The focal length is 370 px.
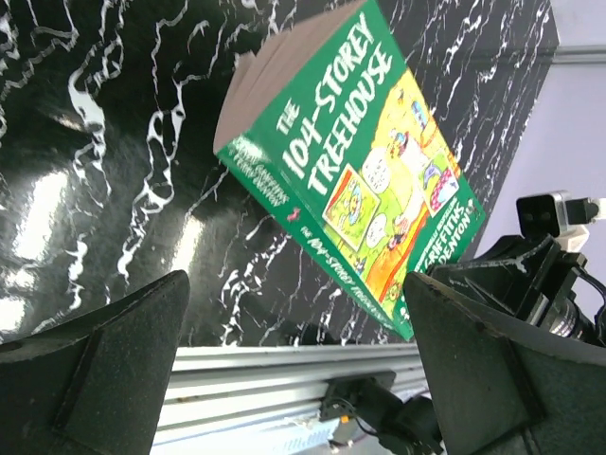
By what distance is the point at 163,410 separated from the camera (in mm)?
358

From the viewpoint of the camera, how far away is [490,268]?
0.294 metres

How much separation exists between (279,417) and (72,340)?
471mm

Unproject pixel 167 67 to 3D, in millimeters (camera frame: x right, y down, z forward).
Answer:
(-101, -120, 269)

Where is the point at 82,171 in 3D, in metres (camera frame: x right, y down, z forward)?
(-0.152, -0.041, 0.251)

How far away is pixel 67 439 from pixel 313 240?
156 mm

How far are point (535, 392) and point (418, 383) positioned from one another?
82.2 cm

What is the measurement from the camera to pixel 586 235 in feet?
1.065

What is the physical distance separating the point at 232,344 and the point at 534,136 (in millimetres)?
789

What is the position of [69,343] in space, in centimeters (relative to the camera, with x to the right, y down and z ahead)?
(-4.9, 2.3, 7.6)

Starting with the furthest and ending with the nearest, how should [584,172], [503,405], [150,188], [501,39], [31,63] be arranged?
[584,172] > [501,39] > [150,188] > [31,63] > [503,405]

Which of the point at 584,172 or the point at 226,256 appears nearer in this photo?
the point at 226,256

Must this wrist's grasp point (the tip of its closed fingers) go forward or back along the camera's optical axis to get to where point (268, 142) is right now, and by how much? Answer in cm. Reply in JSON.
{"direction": "forward", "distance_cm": 2.8}

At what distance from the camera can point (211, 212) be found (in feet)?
1.084

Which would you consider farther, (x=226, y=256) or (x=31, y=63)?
(x=226, y=256)

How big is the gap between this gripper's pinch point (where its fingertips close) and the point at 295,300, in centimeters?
30.3

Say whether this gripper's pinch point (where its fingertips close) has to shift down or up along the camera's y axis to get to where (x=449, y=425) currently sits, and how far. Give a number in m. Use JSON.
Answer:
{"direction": "down", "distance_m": 0.038}

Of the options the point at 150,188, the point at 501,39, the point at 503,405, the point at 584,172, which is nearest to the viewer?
the point at 503,405

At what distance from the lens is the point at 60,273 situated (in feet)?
0.856

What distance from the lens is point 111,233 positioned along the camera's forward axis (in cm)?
27.7

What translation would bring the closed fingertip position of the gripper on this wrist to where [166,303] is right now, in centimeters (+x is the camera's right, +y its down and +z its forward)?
(-4.4, 0.5, -2.6)

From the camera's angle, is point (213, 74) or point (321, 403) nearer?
point (213, 74)

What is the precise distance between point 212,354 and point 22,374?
0.342 meters

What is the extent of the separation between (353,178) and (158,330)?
14.3 cm

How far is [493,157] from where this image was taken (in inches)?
28.55

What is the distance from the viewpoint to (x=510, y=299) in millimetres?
297

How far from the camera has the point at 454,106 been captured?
1.853 ft
